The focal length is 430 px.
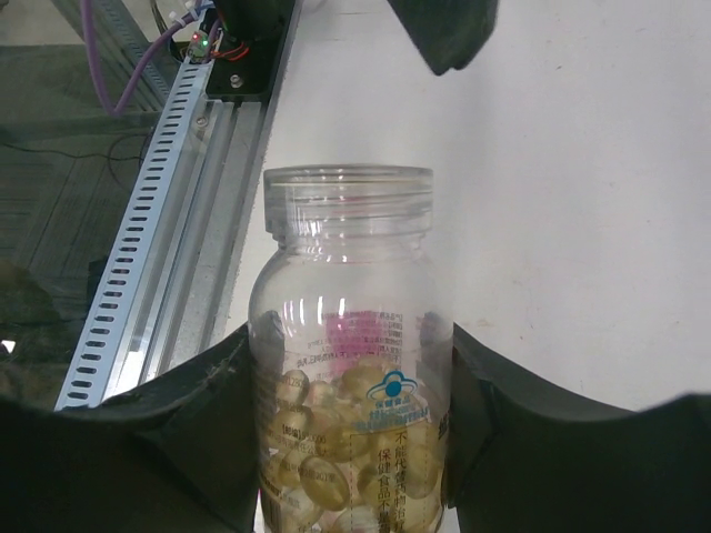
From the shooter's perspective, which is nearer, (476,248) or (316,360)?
(316,360)

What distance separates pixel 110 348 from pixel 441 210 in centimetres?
29.6

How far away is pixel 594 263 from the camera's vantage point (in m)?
0.329

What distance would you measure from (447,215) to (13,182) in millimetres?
1524

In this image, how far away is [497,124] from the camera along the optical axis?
15.41 inches

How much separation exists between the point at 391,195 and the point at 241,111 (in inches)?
15.86

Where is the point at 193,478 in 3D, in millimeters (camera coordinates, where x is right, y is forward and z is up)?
(-27, 72, -35)

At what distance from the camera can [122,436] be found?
50mm

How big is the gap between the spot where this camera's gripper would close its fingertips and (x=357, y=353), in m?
0.064

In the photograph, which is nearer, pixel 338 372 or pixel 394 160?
pixel 338 372

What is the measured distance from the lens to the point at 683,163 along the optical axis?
13.93 inches

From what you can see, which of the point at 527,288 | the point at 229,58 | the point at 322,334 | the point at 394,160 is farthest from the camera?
the point at 229,58

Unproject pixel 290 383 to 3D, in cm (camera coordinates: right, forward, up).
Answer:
(-1.4, 8.8, -2.3)

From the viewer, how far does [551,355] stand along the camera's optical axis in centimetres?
30.6

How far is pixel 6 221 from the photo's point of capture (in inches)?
50.25

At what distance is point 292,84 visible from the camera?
17.41 inches

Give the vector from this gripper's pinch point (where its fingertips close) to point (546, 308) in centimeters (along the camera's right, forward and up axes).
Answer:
(14.2, 17.1, -1.1)

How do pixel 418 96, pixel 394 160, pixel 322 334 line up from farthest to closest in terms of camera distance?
pixel 418 96
pixel 394 160
pixel 322 334

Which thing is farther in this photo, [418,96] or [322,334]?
[418,96]

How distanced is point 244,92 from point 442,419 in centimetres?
42.3

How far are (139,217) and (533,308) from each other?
1.162ft

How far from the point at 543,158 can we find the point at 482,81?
0.103m

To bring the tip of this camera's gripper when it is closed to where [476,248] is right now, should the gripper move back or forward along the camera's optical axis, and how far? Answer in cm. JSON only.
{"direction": "forward", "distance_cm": 19.7}

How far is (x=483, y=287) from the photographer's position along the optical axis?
13.09 inches

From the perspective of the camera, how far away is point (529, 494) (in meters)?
0.066

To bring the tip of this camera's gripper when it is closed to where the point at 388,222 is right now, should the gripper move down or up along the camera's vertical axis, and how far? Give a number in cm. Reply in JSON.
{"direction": "up", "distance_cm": 2.7}

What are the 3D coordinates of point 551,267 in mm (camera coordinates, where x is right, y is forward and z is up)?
(150, 333, 2)
